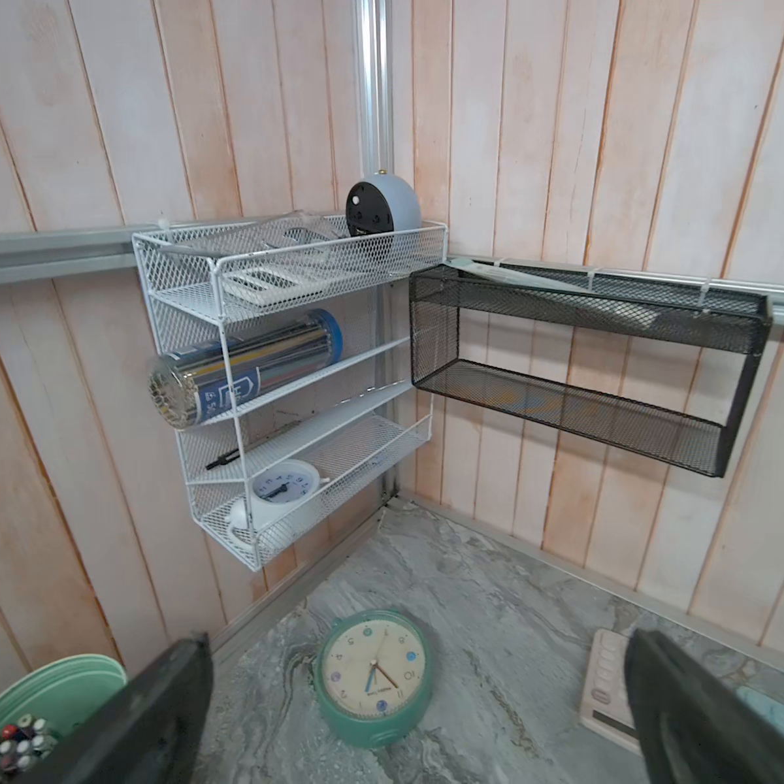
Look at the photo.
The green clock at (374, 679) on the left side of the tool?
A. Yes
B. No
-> A
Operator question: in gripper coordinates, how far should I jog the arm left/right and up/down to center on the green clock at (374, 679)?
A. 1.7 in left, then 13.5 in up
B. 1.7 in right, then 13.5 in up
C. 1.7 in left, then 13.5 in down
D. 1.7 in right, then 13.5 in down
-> C
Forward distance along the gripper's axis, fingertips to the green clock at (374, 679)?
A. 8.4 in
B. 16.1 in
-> A
